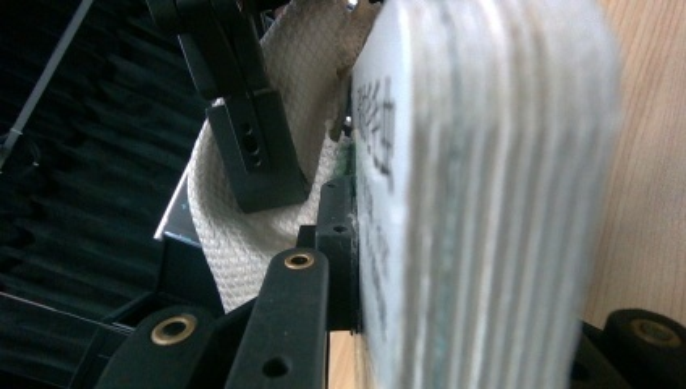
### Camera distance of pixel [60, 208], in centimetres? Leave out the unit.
181.3

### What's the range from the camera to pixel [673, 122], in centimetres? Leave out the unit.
18.1

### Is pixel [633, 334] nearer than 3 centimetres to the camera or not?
No.

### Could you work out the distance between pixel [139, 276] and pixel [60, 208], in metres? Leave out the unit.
0.533

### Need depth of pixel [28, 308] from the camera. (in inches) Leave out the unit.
69.6

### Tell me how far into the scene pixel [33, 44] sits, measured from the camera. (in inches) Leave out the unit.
72.3

